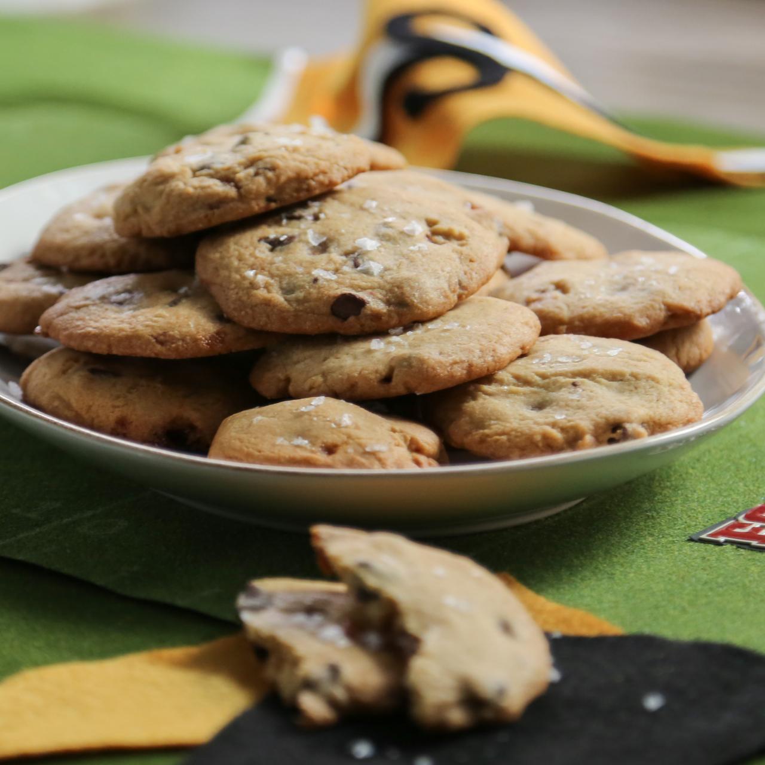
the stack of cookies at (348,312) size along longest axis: 6.7 inches
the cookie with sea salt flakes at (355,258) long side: 2.8 inches
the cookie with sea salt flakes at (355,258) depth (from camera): 14.8 inches
